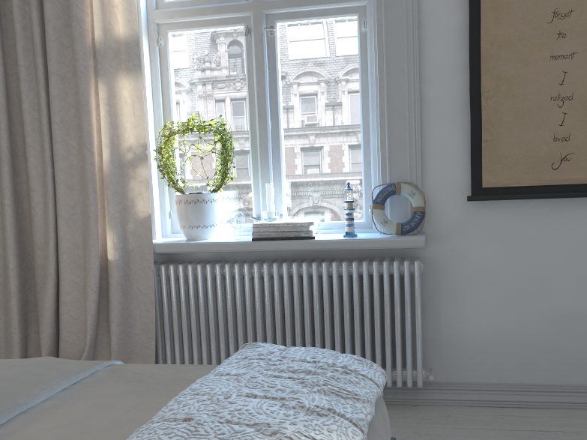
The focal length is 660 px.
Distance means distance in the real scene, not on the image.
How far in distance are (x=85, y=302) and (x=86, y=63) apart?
1.03 meters

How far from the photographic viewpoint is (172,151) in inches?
126

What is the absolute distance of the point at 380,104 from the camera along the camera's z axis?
2854mm

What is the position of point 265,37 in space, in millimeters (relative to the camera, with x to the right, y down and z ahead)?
(-124, -821, 3035)

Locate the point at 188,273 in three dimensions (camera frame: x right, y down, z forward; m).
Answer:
(-0.47, 0.24, 2.96)

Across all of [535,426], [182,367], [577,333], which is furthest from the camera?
[577,333]

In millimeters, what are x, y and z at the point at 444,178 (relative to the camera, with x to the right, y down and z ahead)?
(646, -179, 2834)

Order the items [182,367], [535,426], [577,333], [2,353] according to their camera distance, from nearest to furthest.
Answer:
[182,367]
[535,426]
[577,333]
[2,353]

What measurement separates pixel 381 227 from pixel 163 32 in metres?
1.38

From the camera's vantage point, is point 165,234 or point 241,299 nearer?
point 241,299

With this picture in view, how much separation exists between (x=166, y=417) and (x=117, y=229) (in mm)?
1830

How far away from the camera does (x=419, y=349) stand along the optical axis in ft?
9.07

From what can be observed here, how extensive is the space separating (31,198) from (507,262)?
2.09 meters

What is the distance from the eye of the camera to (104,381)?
161 cm

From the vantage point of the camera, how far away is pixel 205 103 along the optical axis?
316 cm

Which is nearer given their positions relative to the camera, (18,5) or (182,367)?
(182,367)

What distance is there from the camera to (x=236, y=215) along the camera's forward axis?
10.4 ft

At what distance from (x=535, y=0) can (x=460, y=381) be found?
63.6 inches

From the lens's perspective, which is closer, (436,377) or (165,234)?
(436,377)

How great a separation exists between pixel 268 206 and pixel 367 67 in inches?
29.8

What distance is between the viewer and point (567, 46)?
8.72ft

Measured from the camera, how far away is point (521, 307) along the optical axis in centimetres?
280

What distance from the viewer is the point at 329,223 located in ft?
10.0
